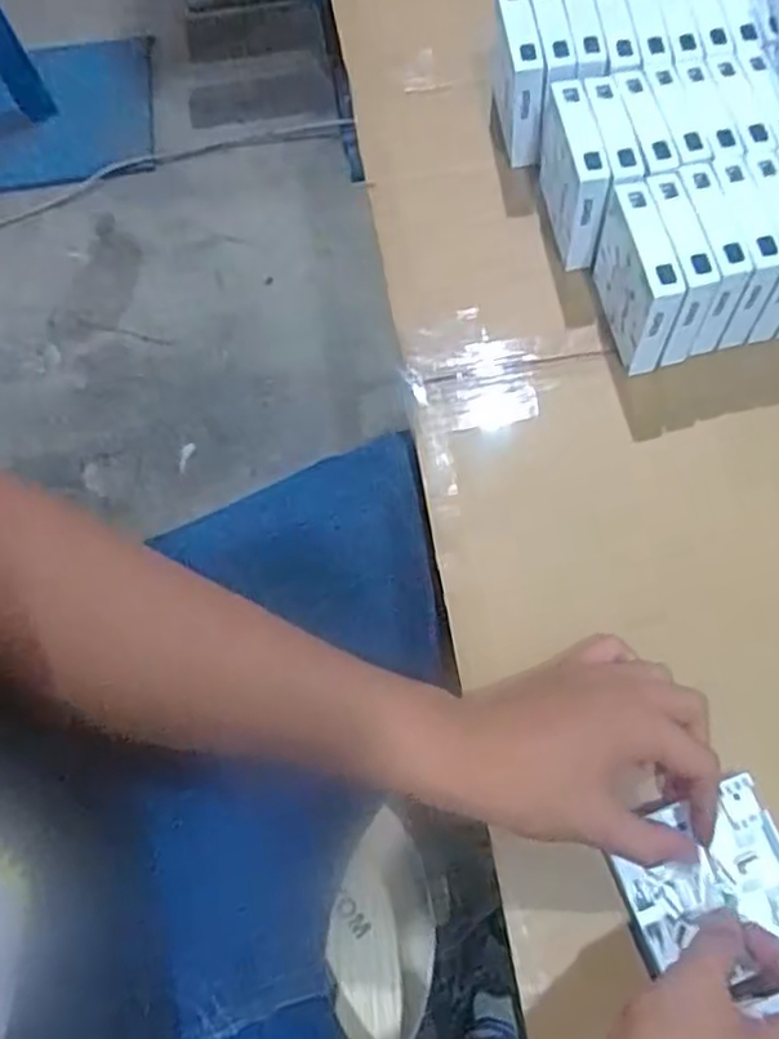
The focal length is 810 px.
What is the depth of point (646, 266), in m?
0.504
